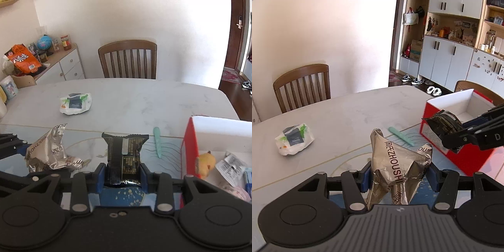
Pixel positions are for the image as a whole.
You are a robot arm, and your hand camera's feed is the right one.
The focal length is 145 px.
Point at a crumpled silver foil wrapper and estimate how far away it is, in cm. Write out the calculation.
Pixel: (399, 165)
Endpoints: (370, 168), (424, 172)
Size in pixels = √((424 - 370)² + (172 - 168)²) = 54 px
True size ≈ 4.6 cm
Distance = focal length · true size / size in pixels = 145 · 4.6 / 54 = 12.4 cm
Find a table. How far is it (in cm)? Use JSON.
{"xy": [355, 108], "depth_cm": 49.3}
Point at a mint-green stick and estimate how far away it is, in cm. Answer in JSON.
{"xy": [401, 136], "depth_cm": 40.1}
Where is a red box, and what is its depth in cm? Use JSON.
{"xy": [465, 155], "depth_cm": 30.7}
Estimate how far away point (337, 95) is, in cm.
115.0
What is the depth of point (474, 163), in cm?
29.2
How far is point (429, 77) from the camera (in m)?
2.437
